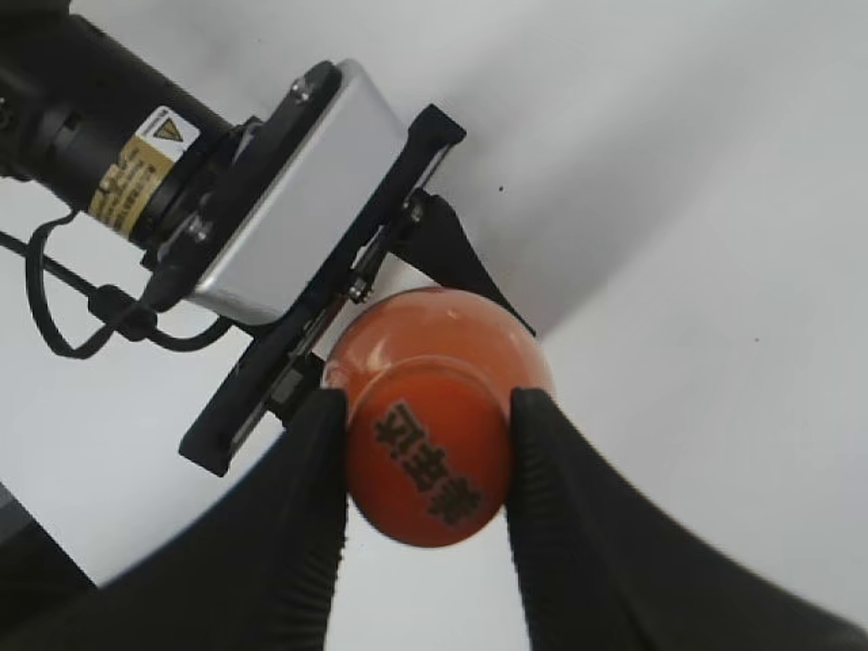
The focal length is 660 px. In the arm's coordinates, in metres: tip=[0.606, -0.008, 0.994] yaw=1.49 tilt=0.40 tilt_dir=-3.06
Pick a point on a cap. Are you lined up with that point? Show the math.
Cap: pixel (427, 459)
Going straight down, the gripper lands at: (430, 441)
Gap right in the picture ≈ 0.000 m
Gap up in the picture ≈ 0.000 m
Picture right, in the arm's axes = (cos(yaw), sin(yaw)) = (cos(1.49), sin(1.49)) = (0.081, 0.997)
Picture up, in the arm's axes = (-sin(yaw), cos(yaw)) = (-0.997, 0.081)
Move = gap right · picture right + gap up · picture up = 0.000 · (0.081, 0.997) + 0.000 · (-0.997, 0.081) = (0.000, 0.000) m
Goal = tip + move = (0.606, -0.008) + (0.000, 0.000) = (0.606, -0.008) m
Distance to move = √(0.000² + 0.000²) = 0.000 m
Lined up (within 0.02 m)? 0.000 < 0.02, so yes
